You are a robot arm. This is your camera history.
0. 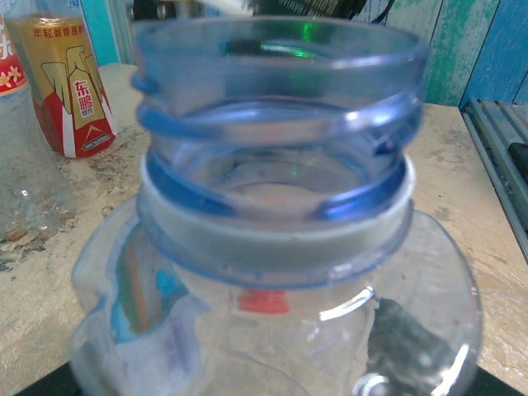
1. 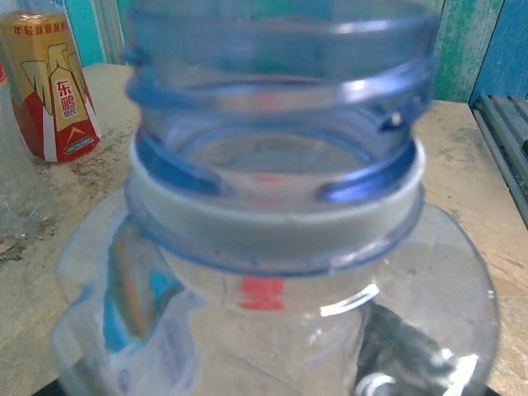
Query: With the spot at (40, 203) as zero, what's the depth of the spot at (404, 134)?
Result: 14.4 cm
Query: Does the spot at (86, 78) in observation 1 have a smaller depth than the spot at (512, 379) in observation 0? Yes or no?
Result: No
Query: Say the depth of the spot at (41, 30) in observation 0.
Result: 29.1 cm
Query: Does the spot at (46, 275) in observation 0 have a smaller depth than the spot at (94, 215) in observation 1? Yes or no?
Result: Yes
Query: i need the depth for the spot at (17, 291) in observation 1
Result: 22.9 cm
